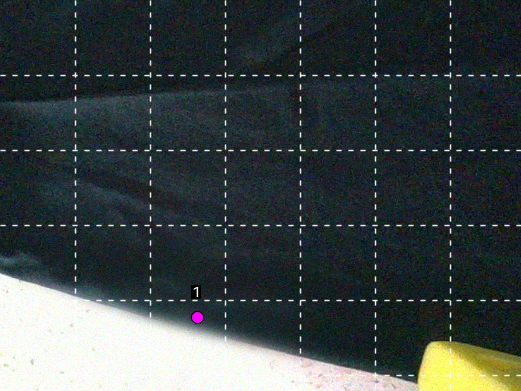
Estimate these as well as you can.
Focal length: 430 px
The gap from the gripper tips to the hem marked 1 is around 0.165 m.
